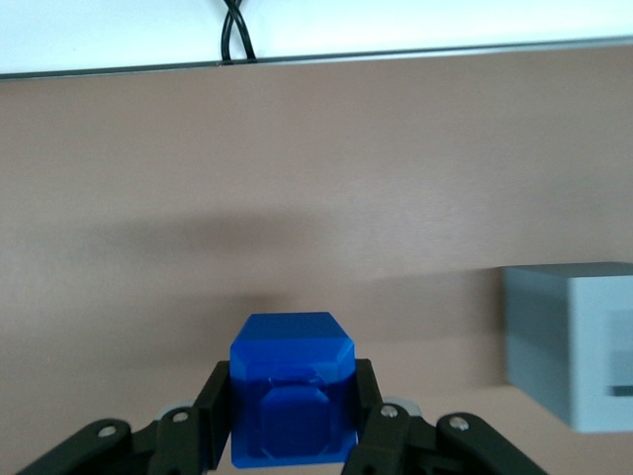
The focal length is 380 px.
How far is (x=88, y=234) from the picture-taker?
0.944 feet

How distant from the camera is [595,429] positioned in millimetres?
215

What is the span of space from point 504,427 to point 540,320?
10.4cm

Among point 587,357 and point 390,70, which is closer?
point 587,357

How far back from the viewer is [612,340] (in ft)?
0.72

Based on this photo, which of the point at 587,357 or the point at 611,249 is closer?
the point at 587,357

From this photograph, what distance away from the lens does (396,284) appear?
0.29 meters

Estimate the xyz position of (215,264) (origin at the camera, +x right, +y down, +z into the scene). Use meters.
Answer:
(-0.080, 0.020, 0.289)

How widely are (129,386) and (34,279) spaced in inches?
4.28

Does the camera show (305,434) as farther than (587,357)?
No

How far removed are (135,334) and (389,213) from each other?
0.21 meters

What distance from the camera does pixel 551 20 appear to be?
0.979 ft

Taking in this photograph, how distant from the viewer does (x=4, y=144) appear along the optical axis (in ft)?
0.94

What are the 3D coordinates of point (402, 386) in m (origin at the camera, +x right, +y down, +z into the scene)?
(0.062, 0.113, 0.289)

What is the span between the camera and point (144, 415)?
286mm

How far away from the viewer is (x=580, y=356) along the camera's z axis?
0.22 metres

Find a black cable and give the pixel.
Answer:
(226,46)

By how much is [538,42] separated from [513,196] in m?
0.13
